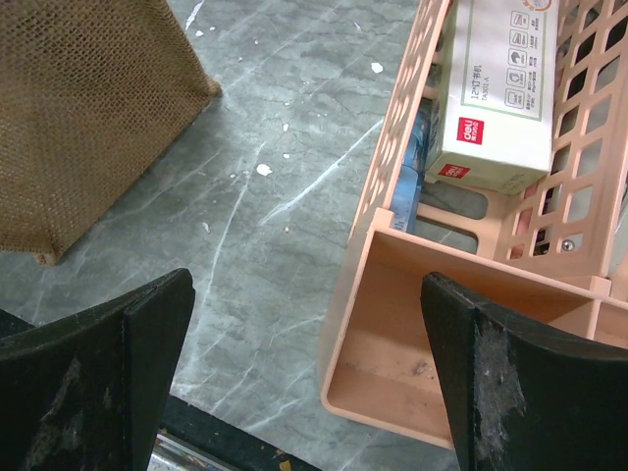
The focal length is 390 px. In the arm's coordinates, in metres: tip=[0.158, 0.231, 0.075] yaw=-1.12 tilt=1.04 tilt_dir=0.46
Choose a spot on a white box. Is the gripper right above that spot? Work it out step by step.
White box: pixel (500, 88)
Going straight down, the gripper lands at: (315, 281)
Error right in the picture: about 0.092 m
Error up in the picture: about 0.096 m
Picture right, in the arm's axes = (cos(yaw), sin(yaw)) = (cos(-1.12), sin(-1.12)) = (0.436, -0.900)
Picture up, in the arm's axes = (-sin(yaw), cos(yaw)) = (0.900, 0.436)
Move = error right * picture right + error up * picture up = 0.092 * (0.436, -0.900) + 0.096 * (0.900, 0.436) = (0.127, -0.041) m
New position = tip + move = (0.158, 0.231) + (0.127, -0.041) = (0.285, 0.190) m
Length of the move = sqrt(0.127^2 + (-0.041)^2) = 0.133 m
Lined up (within 0.02 m)? 0.133 >= 0.02, so no
